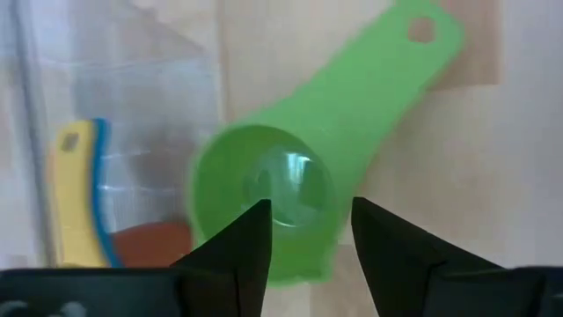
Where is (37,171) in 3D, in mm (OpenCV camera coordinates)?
(-206, 8, 236)

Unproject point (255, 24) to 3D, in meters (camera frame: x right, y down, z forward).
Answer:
(-0.015, -0.074, 0.153)

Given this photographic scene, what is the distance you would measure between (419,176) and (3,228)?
0.35 metres

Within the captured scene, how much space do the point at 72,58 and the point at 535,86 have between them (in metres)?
0.28

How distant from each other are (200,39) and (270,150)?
86 millimetres

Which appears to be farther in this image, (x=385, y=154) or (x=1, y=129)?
(x=1, y=129)

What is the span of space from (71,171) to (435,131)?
0.17 m

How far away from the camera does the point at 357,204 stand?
0.10 meters

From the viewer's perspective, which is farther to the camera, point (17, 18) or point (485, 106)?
point (17, 18)

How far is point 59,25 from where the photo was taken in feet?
0.68

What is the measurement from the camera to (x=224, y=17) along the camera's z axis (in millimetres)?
159

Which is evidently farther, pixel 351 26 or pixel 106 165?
pixel 106 165

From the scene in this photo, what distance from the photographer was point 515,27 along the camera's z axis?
0.11 meters

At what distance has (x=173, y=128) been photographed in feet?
0.59

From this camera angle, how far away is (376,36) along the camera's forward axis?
10.9 centimetres

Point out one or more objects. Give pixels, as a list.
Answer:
- green measuring cup (263, 194)

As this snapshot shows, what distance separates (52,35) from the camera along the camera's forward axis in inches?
8.29

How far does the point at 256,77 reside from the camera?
0.511 ft
